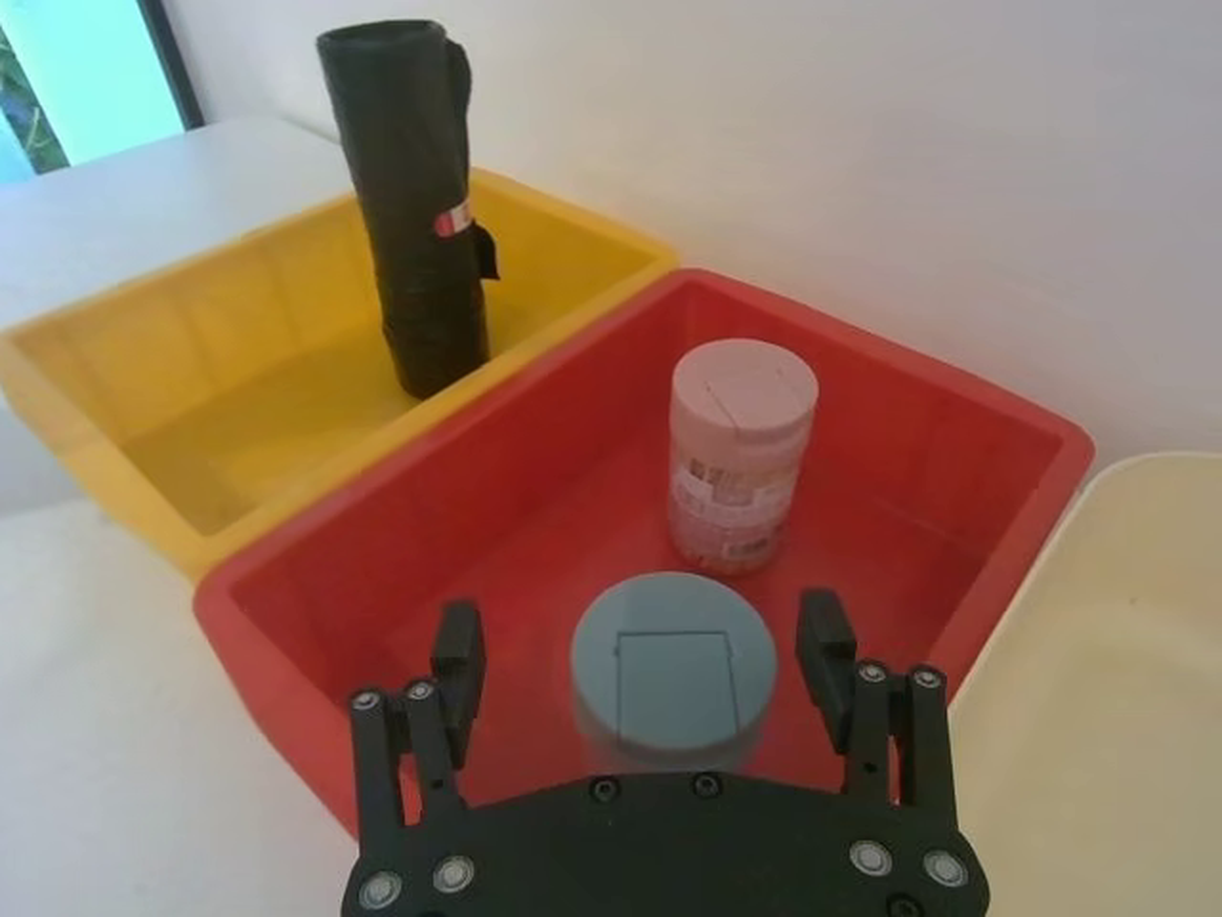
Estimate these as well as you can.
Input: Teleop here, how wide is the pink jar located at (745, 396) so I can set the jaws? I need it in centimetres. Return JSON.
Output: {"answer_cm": 4.4}
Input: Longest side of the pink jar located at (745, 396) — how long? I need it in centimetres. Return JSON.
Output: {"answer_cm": 8.8}
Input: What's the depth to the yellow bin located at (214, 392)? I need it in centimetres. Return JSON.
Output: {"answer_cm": 36.4}
